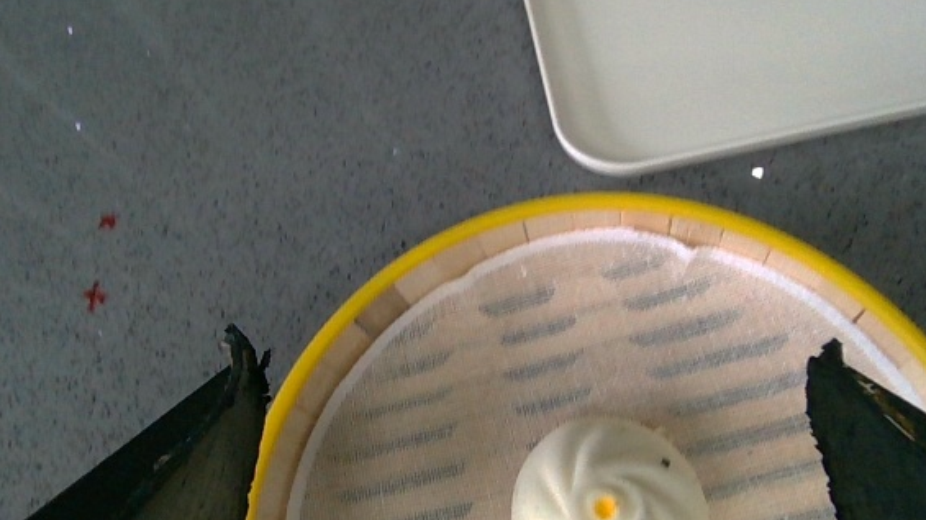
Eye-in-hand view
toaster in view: NO.
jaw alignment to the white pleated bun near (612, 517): Right 3 cm, then down 9 cm.
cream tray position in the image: (766, 4)
